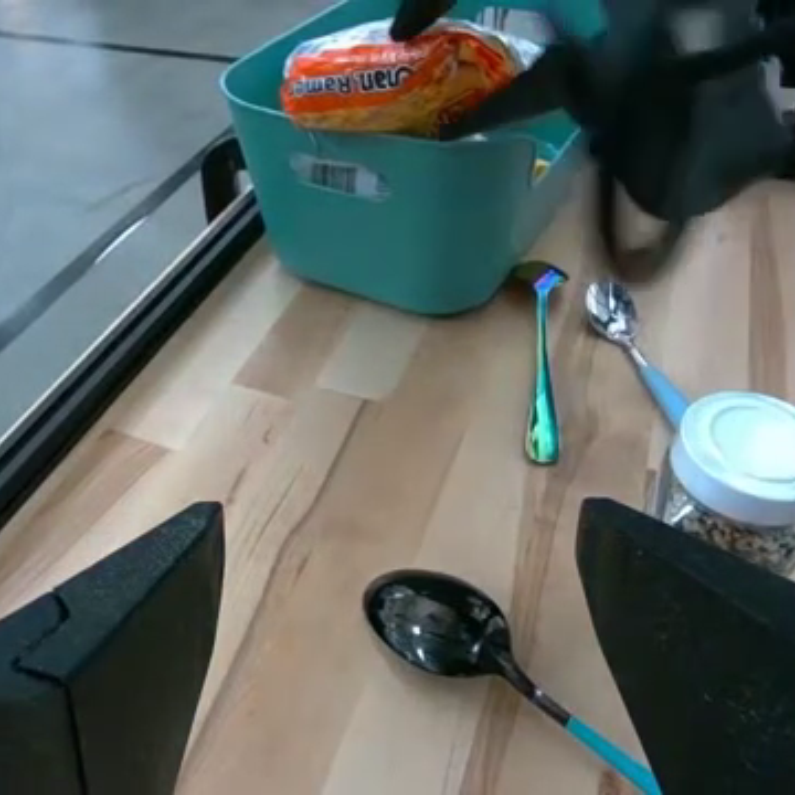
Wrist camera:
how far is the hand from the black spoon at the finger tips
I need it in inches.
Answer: 7.2 inches.
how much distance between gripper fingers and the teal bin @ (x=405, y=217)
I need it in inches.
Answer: 11.4 inches.
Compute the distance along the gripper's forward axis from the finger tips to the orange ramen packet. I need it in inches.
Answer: 9.7 inches.
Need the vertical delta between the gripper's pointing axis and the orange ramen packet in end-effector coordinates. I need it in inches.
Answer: 3.2 inches up.
